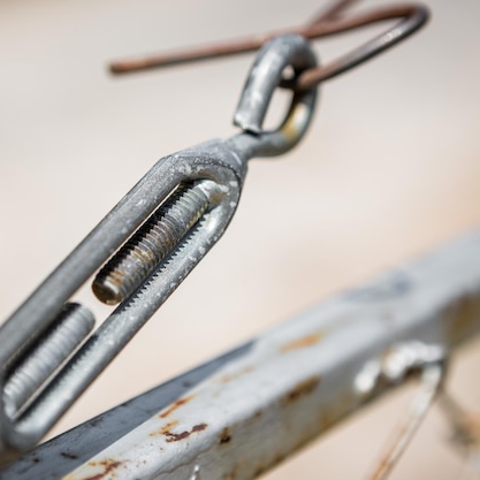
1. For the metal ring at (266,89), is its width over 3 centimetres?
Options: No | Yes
No
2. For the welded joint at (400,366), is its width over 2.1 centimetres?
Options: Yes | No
No
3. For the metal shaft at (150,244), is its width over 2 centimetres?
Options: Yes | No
No
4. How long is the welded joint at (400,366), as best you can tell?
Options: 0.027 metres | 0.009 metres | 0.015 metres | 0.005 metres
0.027 metres
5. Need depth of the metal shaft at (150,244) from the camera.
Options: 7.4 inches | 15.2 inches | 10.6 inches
10.6 inches
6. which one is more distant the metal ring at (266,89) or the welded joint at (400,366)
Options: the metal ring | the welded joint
the welded joint
